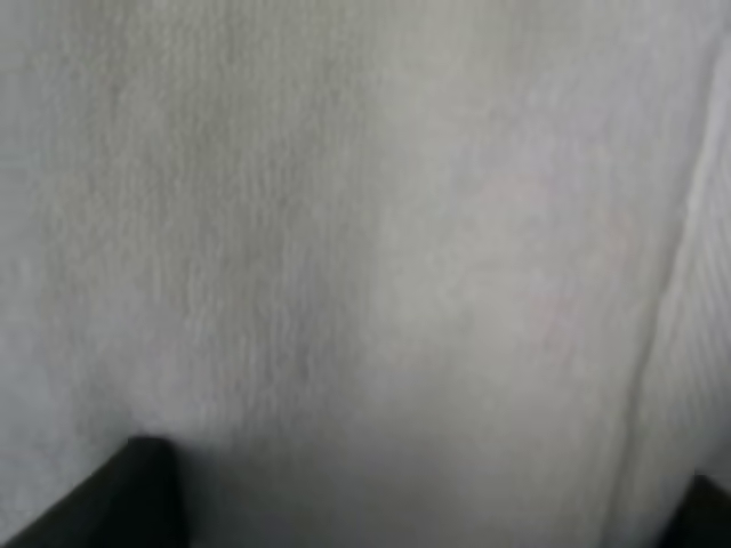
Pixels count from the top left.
Seen from the camera, the cloth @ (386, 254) lies at a depth of 10 centimeters.
Aligning the fingers with the cloth, as seen in the wrist camera, takes a vertical move of 4 centimeters up.
